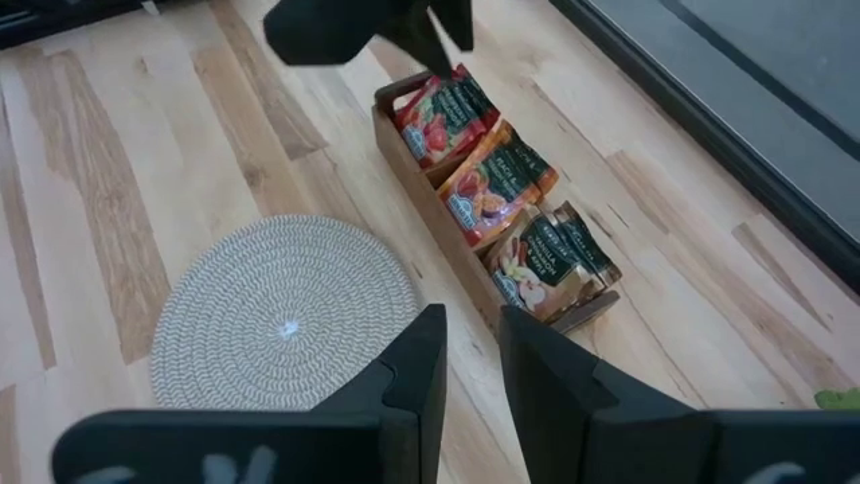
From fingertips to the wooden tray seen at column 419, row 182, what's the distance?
251 mm
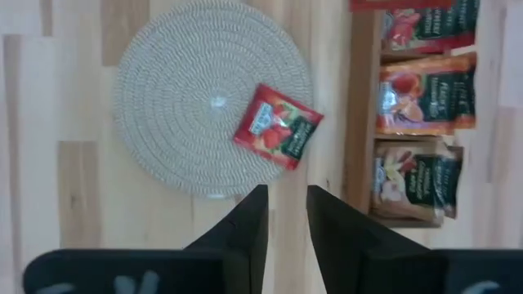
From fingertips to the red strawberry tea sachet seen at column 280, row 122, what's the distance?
165 mm
